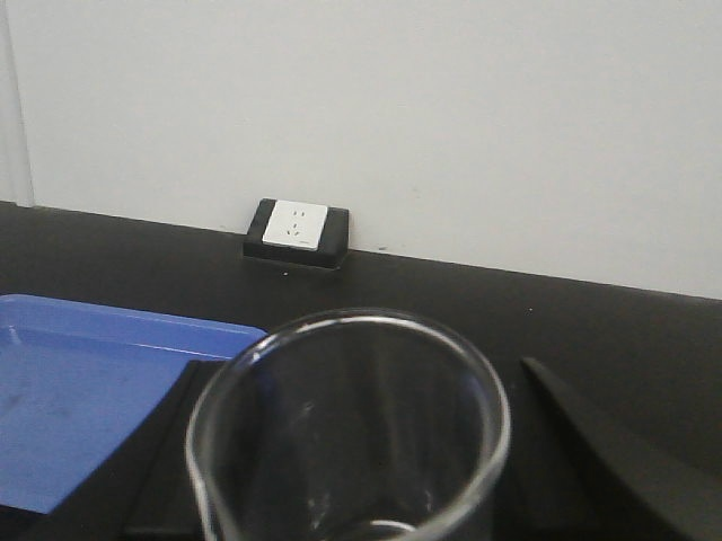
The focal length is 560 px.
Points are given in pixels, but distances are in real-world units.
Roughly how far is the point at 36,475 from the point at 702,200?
0.859m

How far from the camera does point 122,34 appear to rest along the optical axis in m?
0.875

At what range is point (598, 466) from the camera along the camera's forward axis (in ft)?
0.254

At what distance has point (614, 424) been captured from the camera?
3.48 inches

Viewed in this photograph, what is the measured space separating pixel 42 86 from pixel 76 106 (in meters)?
0.065

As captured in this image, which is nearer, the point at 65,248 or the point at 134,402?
the point at 134,402

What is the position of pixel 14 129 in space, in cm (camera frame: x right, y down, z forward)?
(-59.3, -21.3, 95.8)

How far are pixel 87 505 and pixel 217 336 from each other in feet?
1.761

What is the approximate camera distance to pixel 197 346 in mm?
598

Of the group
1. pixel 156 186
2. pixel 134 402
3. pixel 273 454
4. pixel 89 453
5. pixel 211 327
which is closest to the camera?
pixel 273 454

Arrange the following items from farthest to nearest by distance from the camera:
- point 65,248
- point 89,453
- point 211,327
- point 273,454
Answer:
point 65,248 > point 211,327 > point 89,453 > point 273,454

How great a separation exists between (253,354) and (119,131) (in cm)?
92.7

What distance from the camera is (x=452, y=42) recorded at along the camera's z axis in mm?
789

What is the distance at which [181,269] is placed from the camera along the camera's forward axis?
31.31 inches

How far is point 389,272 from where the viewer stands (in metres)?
0.841

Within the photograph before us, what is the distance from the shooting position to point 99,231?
90.9 cm

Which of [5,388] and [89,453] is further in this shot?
[5,388]

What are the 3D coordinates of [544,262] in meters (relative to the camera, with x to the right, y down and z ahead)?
(0.288, 0.014, 0.872)

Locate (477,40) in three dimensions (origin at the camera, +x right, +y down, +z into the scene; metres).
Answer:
(0.164, -0.299, 0.783)

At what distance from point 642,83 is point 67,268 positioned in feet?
2.717

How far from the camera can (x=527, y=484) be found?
0.264ft

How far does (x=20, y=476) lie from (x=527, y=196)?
0.707 meters

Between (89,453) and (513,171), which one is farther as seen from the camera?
(513,171)
